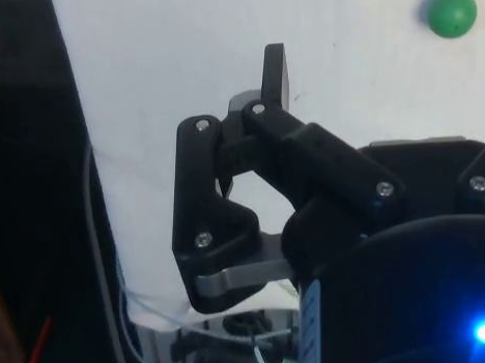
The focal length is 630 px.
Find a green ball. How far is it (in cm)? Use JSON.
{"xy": [451, 10], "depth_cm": 54.3}
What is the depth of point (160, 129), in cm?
68.0
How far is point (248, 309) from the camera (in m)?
0.877
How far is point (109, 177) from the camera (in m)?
0.726
